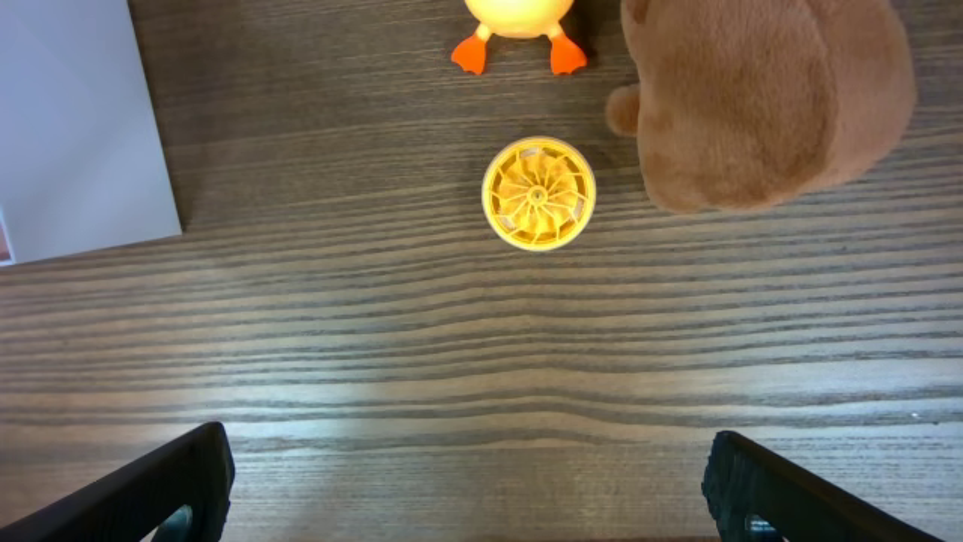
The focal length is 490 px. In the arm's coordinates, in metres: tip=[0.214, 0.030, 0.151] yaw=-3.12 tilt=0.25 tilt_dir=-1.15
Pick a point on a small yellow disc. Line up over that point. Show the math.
Small yellow disc: at (539, 178)
Spot straight below the gripper: (509, 274)
Error right in the picture ≈ 0.013 m
Error up in the picture ≈ 0.050 m
Picture right, in the arm's axes = (cos(yaw), sin(yaw)) = (cos(-3.12), sin(-3.12)) = (-1.000, -0.022)
Picture up, in the arm's axes = (-sin(yaw), cos(yaw)) = (0.022, -1.000)
Move = error right * picture right + error up * picture up = 0.013 * (-1.000, -0.022) + 0.050 * (0.022, -1.000) = (-0.012, -0.050) m
Target = tip + move = (0.214, 0.030) + (-0.012, -0.050) = (0.202, -0.020) m
Length of the move = sqrt((-0.012)^2 + (-0.050)^2) = 0.051 m
Lined up before the move (within 0.02 m)? 0.051 >= 0.02, so no
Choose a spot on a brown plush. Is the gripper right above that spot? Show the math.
Brown plush: at (768, 107)
Spot straight below the gripper: (509, 274)
Error right in the picture ≈ 0.085 m
Error up in the picture ≈ 0.073 m
Picture right, in the arm's axes = (cos(yaw), sin(yaw)) = (cos(-3.12), sin(-3.12)) = (-1.000, -0.022)
Picture up, in the arm's axes = (-sin(yaw), cos(yaw)) = (0.022, -1.000)
Move = error right * picture right + error up * picture up = 0.085 * (-1.000, -0.022) + 0.073 * (0.022, -1.000) = (-0.083, -0.075) m
Target = tip + move = (0.214, 0.030) + (-0.083, -0.075) = (0.131, -0.045) m
Length of the move = sqrt((-0.083)^2 + (-0.075)^2) = 0.112 m
Lined up (within 0.02 m)? 0.112 >= 0.02, so no
